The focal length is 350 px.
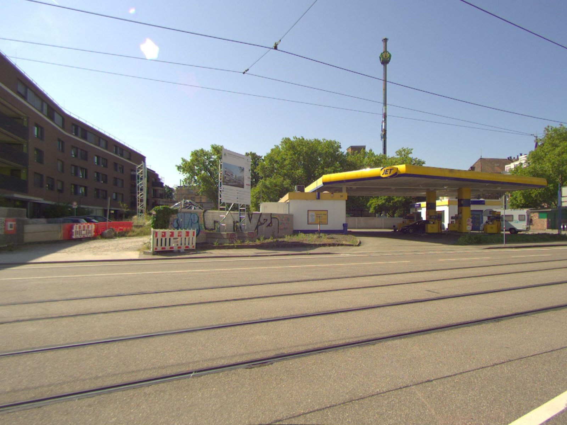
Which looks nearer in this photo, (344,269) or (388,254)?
(344,269)

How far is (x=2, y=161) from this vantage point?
39206mm

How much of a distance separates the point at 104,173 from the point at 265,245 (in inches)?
2357

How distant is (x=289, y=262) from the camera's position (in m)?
12.2

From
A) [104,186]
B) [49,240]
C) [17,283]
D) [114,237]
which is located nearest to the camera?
[17,283]

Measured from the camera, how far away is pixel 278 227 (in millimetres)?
27912

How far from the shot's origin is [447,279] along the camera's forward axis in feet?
28.1

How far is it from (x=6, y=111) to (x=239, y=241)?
38317 millimetres

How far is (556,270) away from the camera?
396 inches

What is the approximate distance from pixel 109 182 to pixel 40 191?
993 inches

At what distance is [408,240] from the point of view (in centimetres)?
2456

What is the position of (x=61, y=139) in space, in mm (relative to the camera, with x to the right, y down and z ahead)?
(-33271, -10552, 53238)

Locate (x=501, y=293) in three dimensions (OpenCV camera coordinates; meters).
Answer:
(4.44, 1.58, 6.98)

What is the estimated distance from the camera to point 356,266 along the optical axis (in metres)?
11.0

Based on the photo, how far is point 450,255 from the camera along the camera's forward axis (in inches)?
560

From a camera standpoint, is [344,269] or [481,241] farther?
[481,241]

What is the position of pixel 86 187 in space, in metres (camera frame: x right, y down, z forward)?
(-33.80, -4.10, 61.01)

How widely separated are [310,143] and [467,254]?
197 ft

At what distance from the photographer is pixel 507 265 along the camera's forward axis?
36.5ft

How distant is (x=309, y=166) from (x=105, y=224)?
52.5m

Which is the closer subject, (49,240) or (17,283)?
(17,283)

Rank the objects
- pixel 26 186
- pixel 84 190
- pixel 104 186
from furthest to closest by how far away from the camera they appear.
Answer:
pixel 104 186
pixel 84 190
pixel 26 186

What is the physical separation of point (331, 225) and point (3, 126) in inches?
1345
